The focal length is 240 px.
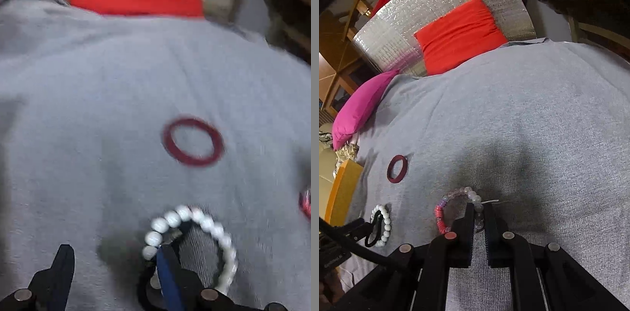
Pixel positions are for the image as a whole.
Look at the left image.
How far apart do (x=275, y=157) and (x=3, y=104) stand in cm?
29.0

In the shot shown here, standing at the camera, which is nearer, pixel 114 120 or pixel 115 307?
pixel 115 307

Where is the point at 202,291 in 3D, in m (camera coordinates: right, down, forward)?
(0.020, 0.049, 0.076)

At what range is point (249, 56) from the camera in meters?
0.40

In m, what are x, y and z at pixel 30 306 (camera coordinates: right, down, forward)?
(-0.041, 0.051, 0.059)

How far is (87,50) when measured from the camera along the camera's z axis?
0.31 meters

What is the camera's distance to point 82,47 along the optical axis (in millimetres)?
323

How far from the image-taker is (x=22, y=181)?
0.16 metres

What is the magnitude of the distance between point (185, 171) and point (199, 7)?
2.105 ft

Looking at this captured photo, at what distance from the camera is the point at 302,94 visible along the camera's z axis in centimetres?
34.2

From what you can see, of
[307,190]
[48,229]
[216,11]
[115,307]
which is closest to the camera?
[115,307]

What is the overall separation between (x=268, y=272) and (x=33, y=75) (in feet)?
1.06

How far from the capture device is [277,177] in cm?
19.8

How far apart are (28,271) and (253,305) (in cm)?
15.1

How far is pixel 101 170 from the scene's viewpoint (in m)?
0.17

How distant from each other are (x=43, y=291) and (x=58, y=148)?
0.444 ft

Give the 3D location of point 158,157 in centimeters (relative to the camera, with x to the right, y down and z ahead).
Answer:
(0.2, 0.1, 19.0)

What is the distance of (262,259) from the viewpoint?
5.72 inches

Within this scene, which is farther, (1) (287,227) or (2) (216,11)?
(2) (216,11)

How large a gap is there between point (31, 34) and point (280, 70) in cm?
45.2

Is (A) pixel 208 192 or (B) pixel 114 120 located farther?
(B) pixel 114 120

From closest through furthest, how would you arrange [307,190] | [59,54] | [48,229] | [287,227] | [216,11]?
1. [48,229]
2. [287,227]
3. [307,190]
4. [59,54]
5. [216,11]

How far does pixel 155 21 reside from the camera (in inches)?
17.93
